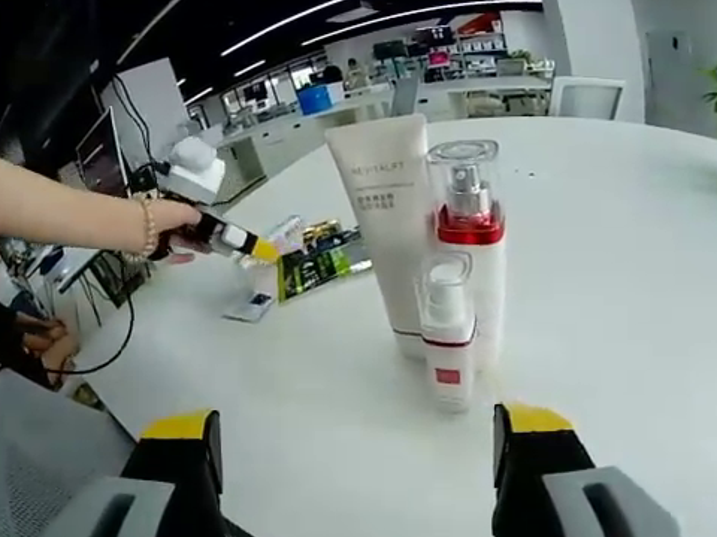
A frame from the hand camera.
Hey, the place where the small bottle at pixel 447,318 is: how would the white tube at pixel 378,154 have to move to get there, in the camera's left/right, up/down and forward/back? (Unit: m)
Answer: right by 0.033 meters; down by 0.089 meters; back by 0.015 meters
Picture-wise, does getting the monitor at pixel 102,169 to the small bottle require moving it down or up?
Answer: down
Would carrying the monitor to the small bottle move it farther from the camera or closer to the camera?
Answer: closer
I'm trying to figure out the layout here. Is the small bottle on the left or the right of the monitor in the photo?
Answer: right
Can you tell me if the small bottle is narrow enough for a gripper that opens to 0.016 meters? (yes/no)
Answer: no
